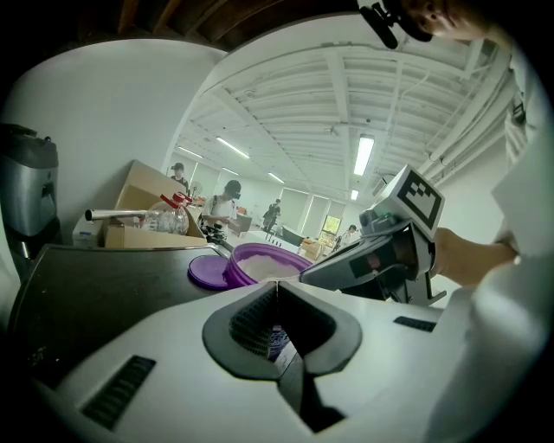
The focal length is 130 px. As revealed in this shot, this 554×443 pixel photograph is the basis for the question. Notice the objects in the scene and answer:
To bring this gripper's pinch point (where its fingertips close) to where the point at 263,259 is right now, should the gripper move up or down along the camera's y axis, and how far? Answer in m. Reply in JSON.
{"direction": "down", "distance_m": 0.034}

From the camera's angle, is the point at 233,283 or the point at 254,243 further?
the point at 254,243

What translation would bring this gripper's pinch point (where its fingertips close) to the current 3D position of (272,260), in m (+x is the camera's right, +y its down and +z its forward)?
(-0.015, 0.040, 0.167)

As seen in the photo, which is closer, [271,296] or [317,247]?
[271,296]

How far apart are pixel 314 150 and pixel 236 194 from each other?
88.40 inches

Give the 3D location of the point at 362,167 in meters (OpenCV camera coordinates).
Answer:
(1.494, -0.873, 1.925)

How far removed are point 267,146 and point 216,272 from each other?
11.610 feet

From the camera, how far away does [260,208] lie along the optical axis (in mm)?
4659

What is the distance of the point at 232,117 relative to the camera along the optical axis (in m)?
2.231

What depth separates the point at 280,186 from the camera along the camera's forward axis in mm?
4590

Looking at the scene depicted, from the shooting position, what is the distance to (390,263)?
10.4 centimetres

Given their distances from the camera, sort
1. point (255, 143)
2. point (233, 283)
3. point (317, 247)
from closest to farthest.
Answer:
point (233, 283) → point (255, 143) → point (317, 247)

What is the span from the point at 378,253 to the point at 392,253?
0.67 inches

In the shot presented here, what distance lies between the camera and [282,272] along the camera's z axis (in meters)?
0.266

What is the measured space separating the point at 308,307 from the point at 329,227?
451.0cm

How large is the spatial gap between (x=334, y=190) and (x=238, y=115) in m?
3.542

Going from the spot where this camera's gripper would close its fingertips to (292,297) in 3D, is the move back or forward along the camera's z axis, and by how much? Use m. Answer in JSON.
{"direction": "back", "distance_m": 0.025}

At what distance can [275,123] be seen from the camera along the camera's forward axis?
217.7cm

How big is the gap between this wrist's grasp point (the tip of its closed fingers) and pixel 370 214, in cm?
14.2

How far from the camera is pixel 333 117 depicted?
1.535 meters

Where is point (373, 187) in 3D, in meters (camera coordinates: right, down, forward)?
(2.806, -0.882, 3.178)

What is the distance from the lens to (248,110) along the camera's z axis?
6.437 ft

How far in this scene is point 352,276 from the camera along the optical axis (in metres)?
0.113

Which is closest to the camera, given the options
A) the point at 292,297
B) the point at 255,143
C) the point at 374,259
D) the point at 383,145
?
the point at 292,297

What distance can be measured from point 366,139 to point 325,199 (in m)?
3.118

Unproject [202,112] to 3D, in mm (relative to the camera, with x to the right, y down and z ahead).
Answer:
(-1606, -2340, 2183)

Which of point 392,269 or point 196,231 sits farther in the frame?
point 196,231
